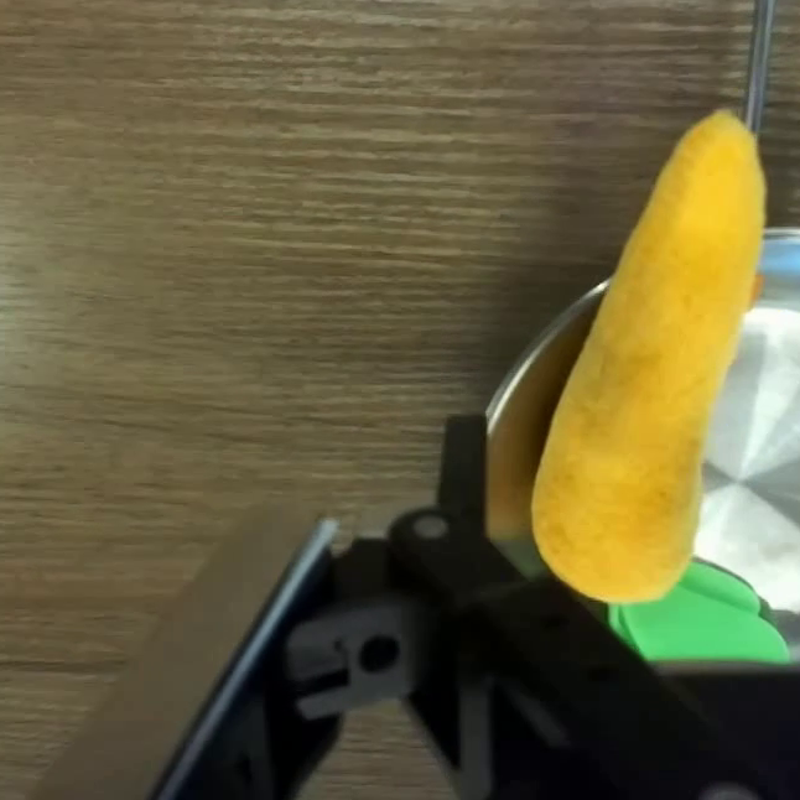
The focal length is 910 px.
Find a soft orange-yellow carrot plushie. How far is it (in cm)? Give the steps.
Location: (616, 498)
Edge pixels: (587, 338), (726, 371)
Size in pixels = sqrt((726 - 587)**2 + (371 - 338)**2) = 143 px
Physical size ~ 2.8 cm
Distance from the camera = focal length * physical size / size in pixels = 910 * 2.8 / 143 = 17.8 cm
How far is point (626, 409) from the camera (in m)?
0.176
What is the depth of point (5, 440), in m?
0.244
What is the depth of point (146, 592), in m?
0.257
